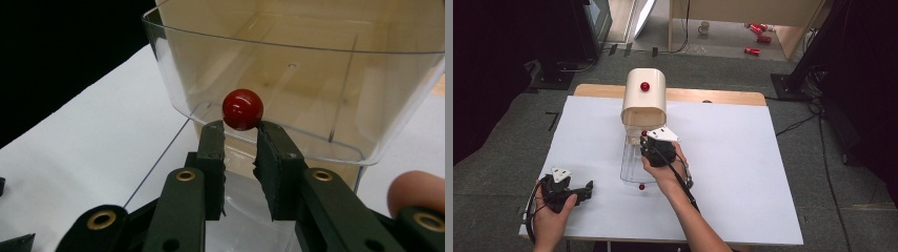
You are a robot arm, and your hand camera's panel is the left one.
Is the point at (67, 140) nearer the camera than the small red knob at (242, 108), or is it the reverse?
small red knob at (242, 108)
Distance of the point at (52, 163) from the lens? Report lengths in centimetres. A rough figure will do. Number only.
27
Depth estimate for the point at (70, 141), please. Report lengths in centimetres. A rough figure will do. Number only.
30
How far does the point at (67, 140) sit from the small red knob at (242, 108)? Report lengths in centimetres. A rough figure will do. Number only.
29
Now determine: the point at (124, 161) or the point at (210, 213), which is farther from the camera?
point at (124, 161)
